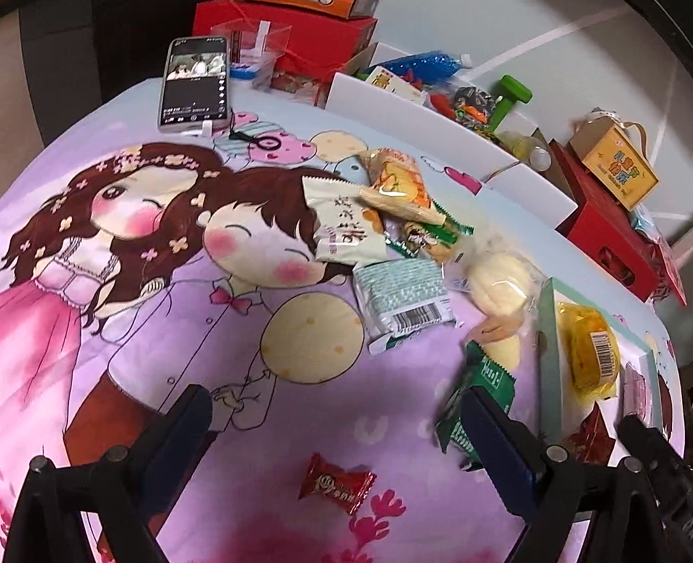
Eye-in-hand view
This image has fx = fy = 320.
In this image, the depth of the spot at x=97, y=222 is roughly 7 inches.
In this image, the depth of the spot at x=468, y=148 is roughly 15 inches.
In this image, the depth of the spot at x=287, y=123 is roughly 12 inches.
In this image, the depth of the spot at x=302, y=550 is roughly 5 inches.
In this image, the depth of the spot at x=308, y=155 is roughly 11 inches.
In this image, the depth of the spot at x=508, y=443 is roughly 3 inches.
